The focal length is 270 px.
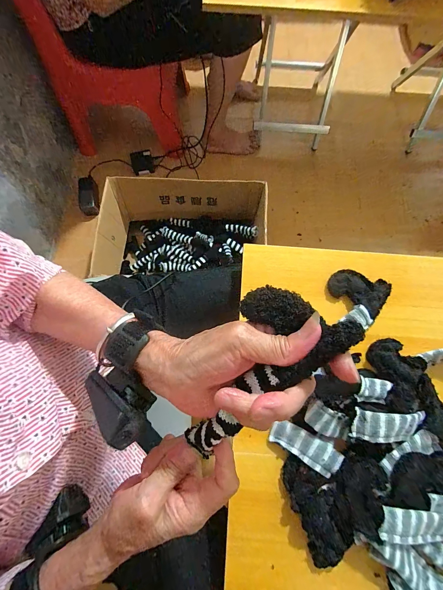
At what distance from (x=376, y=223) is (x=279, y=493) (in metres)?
0.92

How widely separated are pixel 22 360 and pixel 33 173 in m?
0.81

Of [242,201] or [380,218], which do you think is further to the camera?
[380,218]

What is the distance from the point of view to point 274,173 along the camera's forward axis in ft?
3.38

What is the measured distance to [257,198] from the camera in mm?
819

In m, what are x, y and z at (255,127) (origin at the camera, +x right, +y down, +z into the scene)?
(0.124, -0.620, 1.001)

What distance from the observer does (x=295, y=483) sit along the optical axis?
0.34 metres

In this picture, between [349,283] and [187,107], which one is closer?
[349,283]

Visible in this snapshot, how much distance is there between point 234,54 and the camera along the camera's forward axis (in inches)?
30.16

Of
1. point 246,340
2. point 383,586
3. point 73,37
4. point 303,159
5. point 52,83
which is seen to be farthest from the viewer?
point 303,159

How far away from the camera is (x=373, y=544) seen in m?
0.30

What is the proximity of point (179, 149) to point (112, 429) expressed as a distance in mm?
1010

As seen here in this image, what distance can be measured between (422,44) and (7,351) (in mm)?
1662

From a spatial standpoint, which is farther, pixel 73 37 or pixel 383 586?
pixel 73 37

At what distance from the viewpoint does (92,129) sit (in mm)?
937

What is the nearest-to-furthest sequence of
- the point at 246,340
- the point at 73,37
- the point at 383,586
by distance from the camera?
the point at 246,340, the point at 383,586, the point at 73,37

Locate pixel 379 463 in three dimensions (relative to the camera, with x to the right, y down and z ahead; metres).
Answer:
(0.189, 0.203, 0.325)

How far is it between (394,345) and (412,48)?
139.6cm

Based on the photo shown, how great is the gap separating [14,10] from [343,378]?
1.07m

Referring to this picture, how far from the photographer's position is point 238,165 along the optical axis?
1.03 m

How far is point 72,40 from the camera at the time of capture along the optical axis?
714mm

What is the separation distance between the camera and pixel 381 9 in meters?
0.56

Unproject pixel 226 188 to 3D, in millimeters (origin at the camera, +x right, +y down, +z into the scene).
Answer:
(16, -315, 802)
